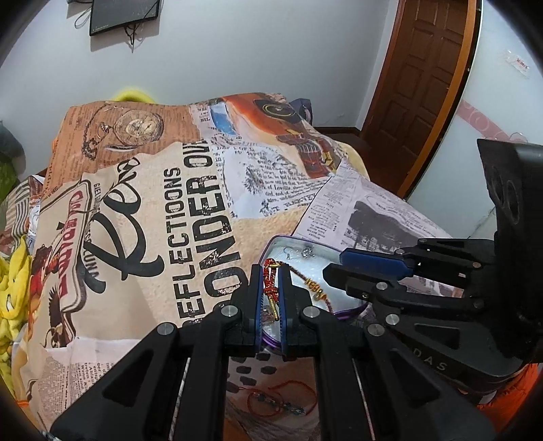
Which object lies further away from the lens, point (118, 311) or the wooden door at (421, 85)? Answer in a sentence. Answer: Between the wooden door at (421, 85) and point (118, 311), the one that lies farther from the camera is the wooden door at (421, 85).
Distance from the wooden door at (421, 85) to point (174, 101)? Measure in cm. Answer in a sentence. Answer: From point (174, 101) to the wooden door at (421, 85) it is 192.7 cm.
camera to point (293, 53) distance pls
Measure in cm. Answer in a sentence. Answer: Seen from the camera, point (293, 53) lies at a depth of 114.0 cm.
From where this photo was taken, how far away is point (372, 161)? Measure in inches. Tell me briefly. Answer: The distance from the camera to point (372, 161) is 67.4 in.
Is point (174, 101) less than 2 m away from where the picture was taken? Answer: Yes
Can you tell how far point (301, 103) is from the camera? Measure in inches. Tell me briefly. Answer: Point (301, 103) lies at roughly 50.2 in from the camera.
